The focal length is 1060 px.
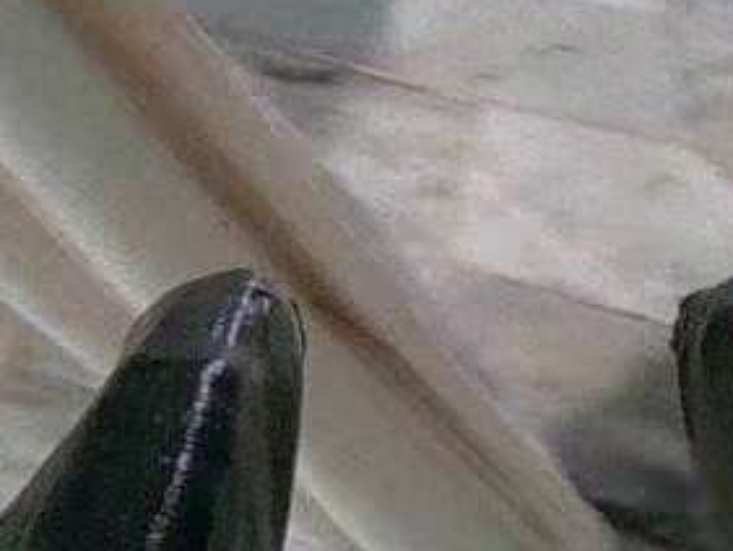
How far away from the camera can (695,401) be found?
9.4 centimetres

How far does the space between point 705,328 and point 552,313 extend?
2.303ft

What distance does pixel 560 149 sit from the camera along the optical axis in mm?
845

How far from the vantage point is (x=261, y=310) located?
90 mm

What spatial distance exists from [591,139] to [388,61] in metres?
0.19

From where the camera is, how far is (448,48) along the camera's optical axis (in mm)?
911

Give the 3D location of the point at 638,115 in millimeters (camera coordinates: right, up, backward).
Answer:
(222, 130, -842)

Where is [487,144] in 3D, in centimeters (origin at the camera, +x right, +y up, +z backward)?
(10.0, 10.7, -86.1)

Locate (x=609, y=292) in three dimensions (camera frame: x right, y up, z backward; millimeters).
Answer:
(184, -13, -784)

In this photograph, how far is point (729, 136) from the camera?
817mm

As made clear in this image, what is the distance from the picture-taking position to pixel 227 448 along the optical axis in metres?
0.07

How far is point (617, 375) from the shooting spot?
0.76m

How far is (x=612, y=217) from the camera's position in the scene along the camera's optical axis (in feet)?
2.66

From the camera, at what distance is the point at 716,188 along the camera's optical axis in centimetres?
80.1
